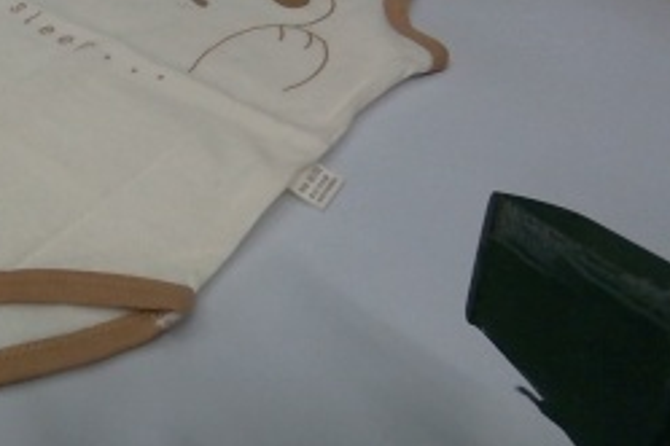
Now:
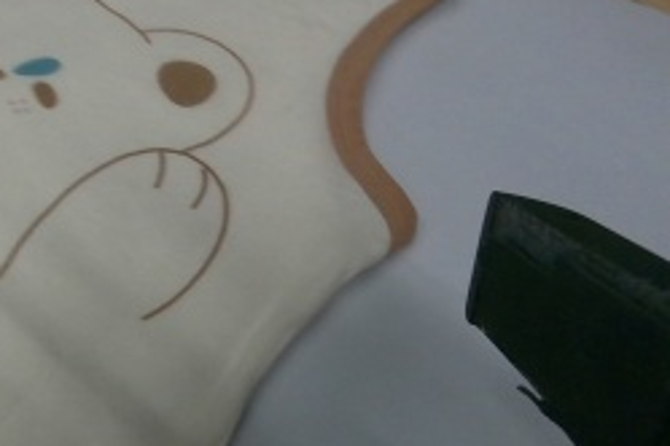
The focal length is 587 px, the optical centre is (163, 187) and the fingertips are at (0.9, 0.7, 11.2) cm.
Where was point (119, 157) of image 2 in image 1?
[254, 27]
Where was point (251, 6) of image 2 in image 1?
out of view
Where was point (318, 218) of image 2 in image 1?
[385, 53]
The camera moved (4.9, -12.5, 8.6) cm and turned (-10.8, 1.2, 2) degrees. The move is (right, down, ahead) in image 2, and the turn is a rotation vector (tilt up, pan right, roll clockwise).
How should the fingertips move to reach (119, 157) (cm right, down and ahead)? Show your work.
Match in image 1: (254, 27)
Lens distortion: small
Without the rotation = (254, 27) rotated by (10.8, -1.2, -2) degrees = (240, -102)
Disparity in y = -102 - 157 = -259 px
Pixels from centre = -102 - 187 = -289 px
Depth = (focal length * move down - pixels from centre * move ahead) / disparity = (587 * (-12.5) - (-289) * 8.6) / (-259) = (-7337.5 - (-2485.4)) / (-259) = -4852.1 / (-259) = 18.7 cm
Right of the camera = (x - centre x) * depth / focal length = (119 - 163) * 18.7 / 587 = -1.4 cm
Down from the camera = (y - centre y) * depth / focal length = (157 - 187) * 18.7 / 587 = -1.0 cm
Offset = (right, down, depth) - fingertips = (-1.4, -1.0, 18.7) - (0.9, 0.7, 11.2) = (-2.3, -1.7, 7.5) cm
Between the fingers? no
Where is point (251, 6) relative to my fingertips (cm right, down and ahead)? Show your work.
Match in image 1: out of view, so can't triangulate
Estimated depth ≈ 22.9 cm
Right of the camera = (x - centre x) * depth / focal length = (251 - 163) * 22.9 / 587 = 3.4 cm
Down from the camera = (y - centre y) * depth / focal length = (6 - 187) * 22.9 / 587 = -7.1 cm
Offset = (right, down, depth) - fingertips = (3.4, -7.1, 22.9) - (0.9, 0.7, 11.2) = (2.5, -7.8, 11.7) cm
Between the fingers? no
